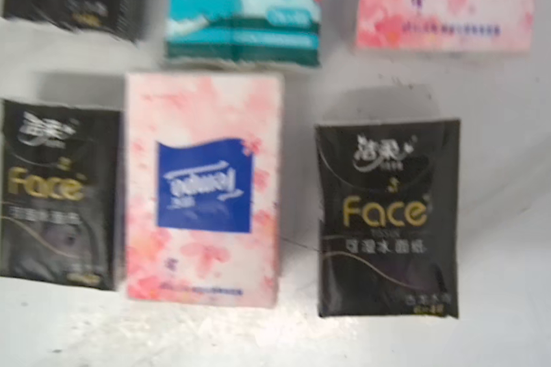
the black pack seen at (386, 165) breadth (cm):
4.3
